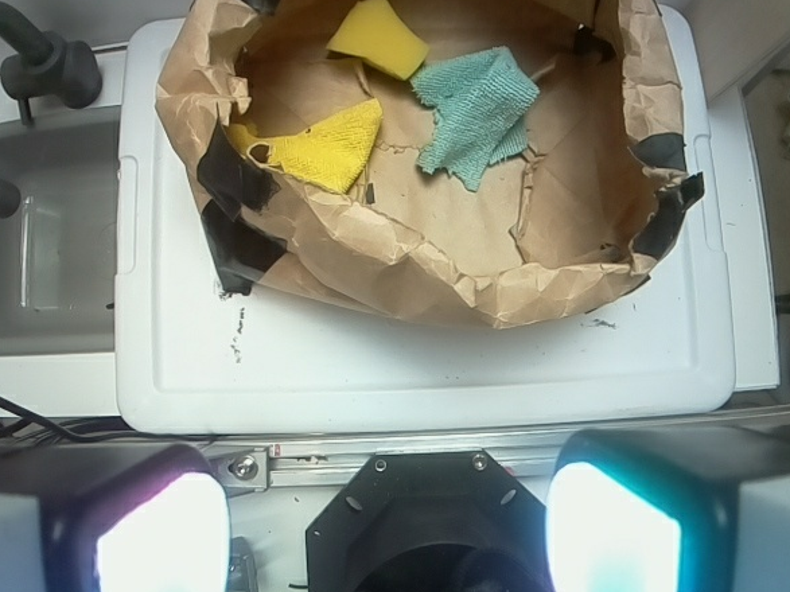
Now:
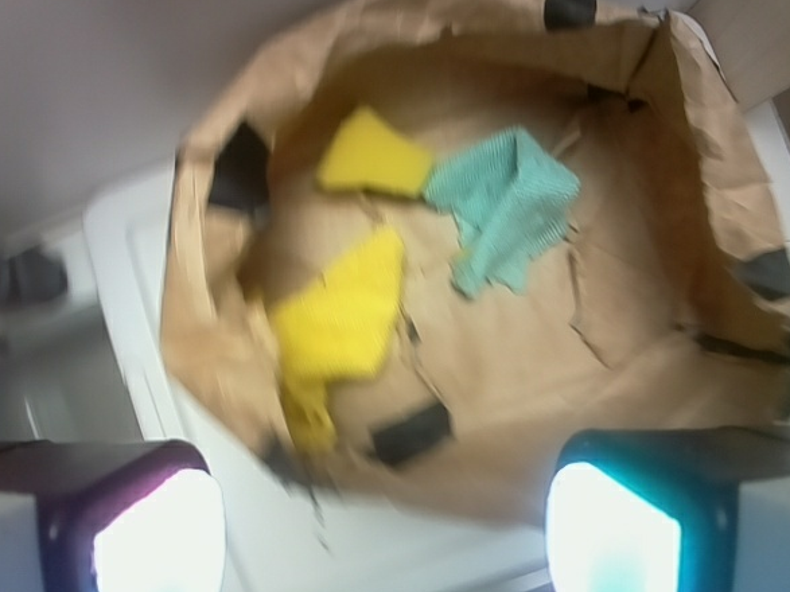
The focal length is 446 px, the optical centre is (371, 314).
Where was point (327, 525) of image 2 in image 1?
[244, 331]
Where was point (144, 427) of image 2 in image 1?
[120, 210]
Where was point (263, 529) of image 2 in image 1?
[188, 324]
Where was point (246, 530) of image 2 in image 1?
[174, 321]
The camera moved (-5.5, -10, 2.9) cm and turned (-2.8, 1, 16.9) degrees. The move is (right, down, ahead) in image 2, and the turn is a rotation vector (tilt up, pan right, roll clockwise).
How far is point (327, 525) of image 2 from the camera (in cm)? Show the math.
Match in image 1: (244, 331)
Lens distortion: small
With the camera's turn undone = (244, 331) rotated by (2.8, -1, -16.9) degrees = (243, 347)
Shift in y = 347 - 525 = -178 px
Pixels from centre = 347 - 314 = 33 px
Depth = (focal length · move down - pixels from centre · move ahead) / shift = (446 · (-10) - 33 · 2.9) / (-178) = (-4460 - 95.7) / (-178) = -4555.7 / (-178) = 25.6 cm
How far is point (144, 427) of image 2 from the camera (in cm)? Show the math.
Match in image 1: (120, 210)
Lens distortion: small
With the camera's turn undone = (120, 210) rotated by (2.8, -1, -16.9) degrees = (84, 266)
Shift in y = 266 - 427 = -161 px
Pixels from centre = 266 - 314 = -48 px
Depth = (focal length · move down - pixels from centre · move ahead) / shift = (446 · (-10) - (-48) · 2.9) / (-161) = (-4460 - (-139.2)) / (-161) = -4320.8 / (-161) = 26.8 cm
